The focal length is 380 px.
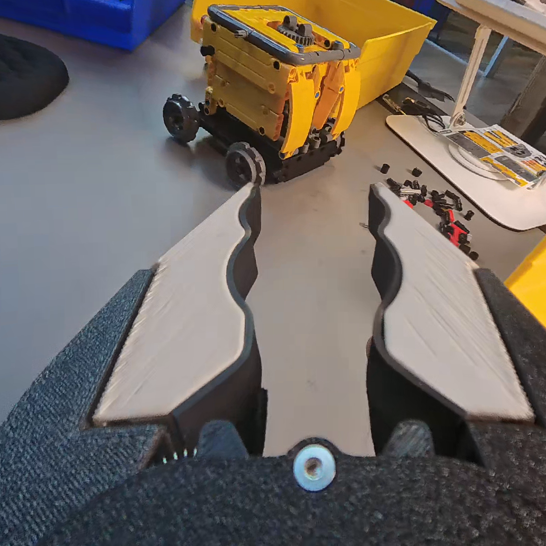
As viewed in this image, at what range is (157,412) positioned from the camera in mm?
69

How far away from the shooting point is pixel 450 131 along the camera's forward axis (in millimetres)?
450

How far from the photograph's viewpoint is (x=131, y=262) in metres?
0.239

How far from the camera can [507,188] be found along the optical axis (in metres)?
0.396

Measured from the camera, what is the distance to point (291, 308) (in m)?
0.239

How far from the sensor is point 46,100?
323mm

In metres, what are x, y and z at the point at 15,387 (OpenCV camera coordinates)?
(-0.109, 0.047, 0.186)

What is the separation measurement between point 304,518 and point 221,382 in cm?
2.7

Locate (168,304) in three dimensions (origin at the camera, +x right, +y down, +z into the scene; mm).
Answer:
(-22, 6, 87)

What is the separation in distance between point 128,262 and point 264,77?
15.2 centimetres

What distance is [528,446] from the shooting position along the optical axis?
0.057 meters

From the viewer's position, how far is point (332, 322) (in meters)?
0.237

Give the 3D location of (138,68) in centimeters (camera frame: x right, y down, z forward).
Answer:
(-14.5, -22.7, 40.8)

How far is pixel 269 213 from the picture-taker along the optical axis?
29.3 centimetres

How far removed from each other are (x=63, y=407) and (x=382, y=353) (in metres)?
0.056

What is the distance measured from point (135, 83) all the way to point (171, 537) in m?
0.422
